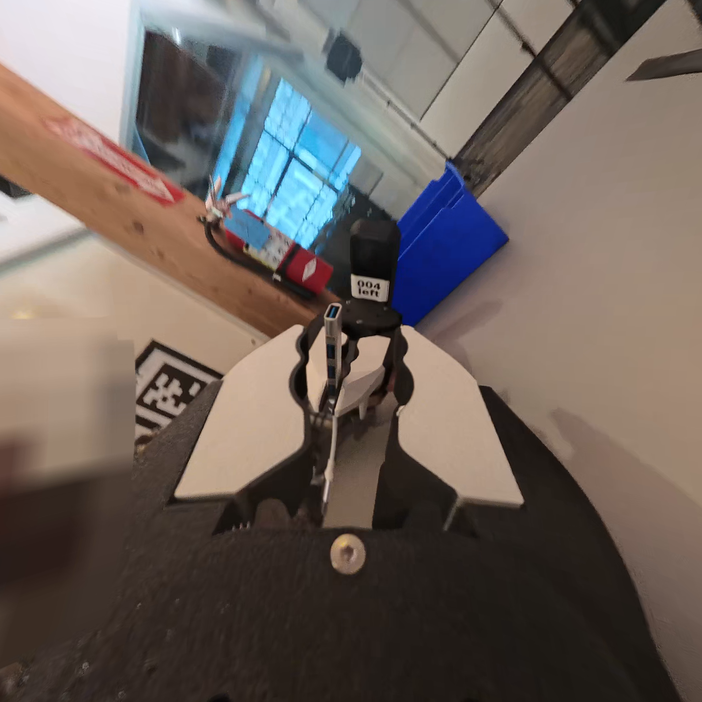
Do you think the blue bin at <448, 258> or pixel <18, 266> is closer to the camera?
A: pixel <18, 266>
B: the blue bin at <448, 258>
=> B: the blue bin at <448, 258>
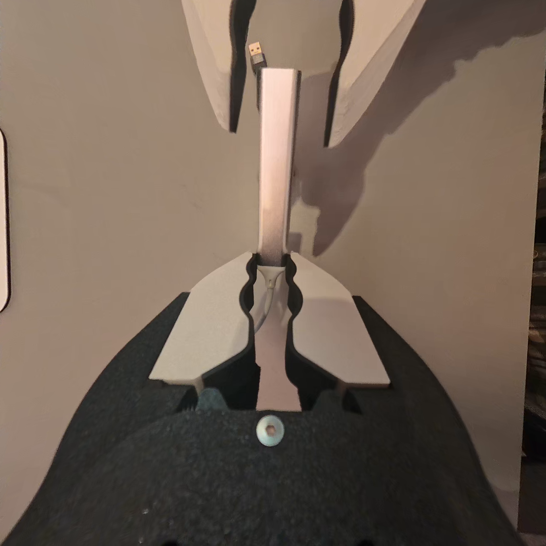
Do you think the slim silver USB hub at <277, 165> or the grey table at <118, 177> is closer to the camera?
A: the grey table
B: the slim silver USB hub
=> B: the slim silver USB hub
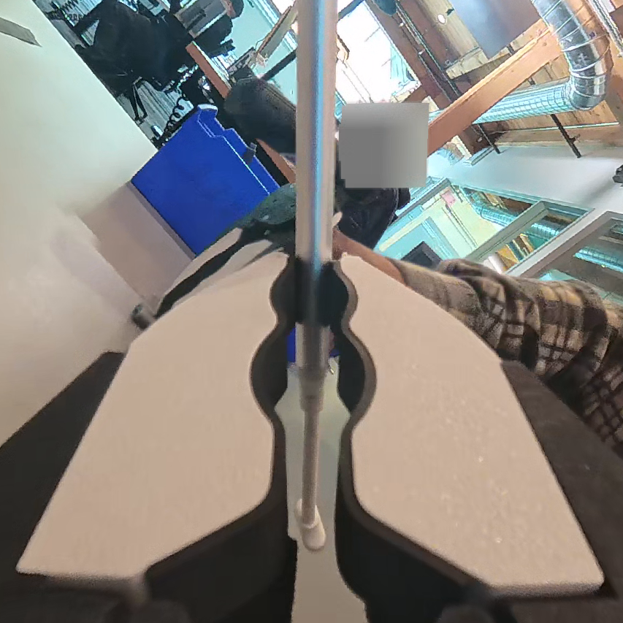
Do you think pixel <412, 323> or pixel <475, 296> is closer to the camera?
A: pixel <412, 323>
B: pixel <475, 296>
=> A: pixel <412, 323>
